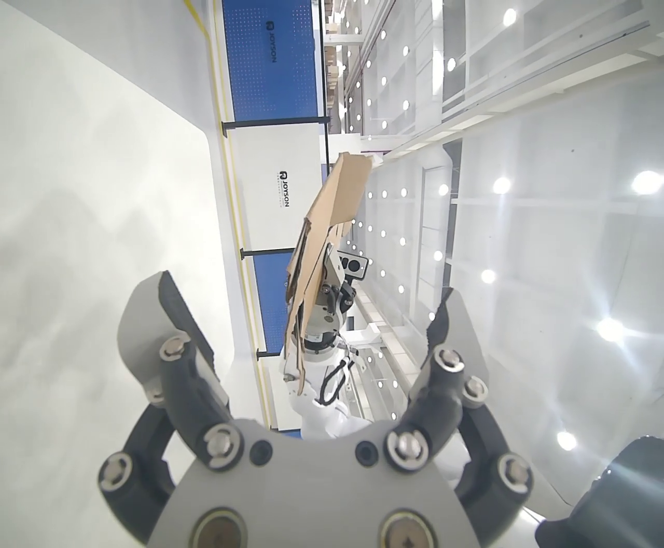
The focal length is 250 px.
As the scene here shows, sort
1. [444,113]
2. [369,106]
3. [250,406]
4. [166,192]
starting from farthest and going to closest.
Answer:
[369,106], [444,113], [250,406], [166,192]

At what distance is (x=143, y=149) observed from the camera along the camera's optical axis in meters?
0.33

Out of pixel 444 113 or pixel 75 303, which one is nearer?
pixel 75 303

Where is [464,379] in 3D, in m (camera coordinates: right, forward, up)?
(0.047, 0.077, -0.032)

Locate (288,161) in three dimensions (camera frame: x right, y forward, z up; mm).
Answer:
(-331, 2841, 1356)

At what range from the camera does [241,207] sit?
3.00 m

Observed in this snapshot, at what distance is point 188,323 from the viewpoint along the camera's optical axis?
0.09 meters

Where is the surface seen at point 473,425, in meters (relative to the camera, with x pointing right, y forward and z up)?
(0.046, 0.070, -0.043)

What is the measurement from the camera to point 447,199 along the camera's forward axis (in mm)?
4976

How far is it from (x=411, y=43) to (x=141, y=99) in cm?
661.1

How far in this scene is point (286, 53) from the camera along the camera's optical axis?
250.0 cm

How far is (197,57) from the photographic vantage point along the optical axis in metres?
2.06

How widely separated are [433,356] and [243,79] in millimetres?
3410

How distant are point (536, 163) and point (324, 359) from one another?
14.622 feet

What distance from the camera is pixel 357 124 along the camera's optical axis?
20.315ft

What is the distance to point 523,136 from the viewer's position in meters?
3.30

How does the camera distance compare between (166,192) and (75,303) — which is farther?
(166,192)

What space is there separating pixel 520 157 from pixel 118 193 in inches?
186.93

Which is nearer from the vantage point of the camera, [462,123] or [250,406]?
[250,406]

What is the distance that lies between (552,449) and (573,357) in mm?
1513

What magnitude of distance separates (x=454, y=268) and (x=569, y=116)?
283.7 cm

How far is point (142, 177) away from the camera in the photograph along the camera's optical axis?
0.32 metres

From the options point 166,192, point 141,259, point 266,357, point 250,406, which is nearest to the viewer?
point 141,259
